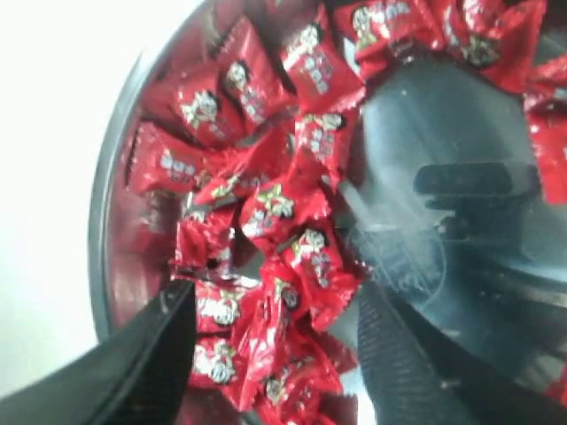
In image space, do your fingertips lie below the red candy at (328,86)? Yes.
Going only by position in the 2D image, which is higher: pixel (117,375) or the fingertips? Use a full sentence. The fingertips are higher in the 2D image.
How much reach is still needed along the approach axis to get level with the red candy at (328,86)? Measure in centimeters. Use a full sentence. Projected onto the approach axis, the distance from the fingertips to the red candy at (328,86) comes to 6.8 cm.
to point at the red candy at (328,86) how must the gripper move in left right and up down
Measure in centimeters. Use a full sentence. Pointing the fingers straight at the red candy at (328,86) calls for a shift of 1.9 cm to the right and 5.2 cm up.
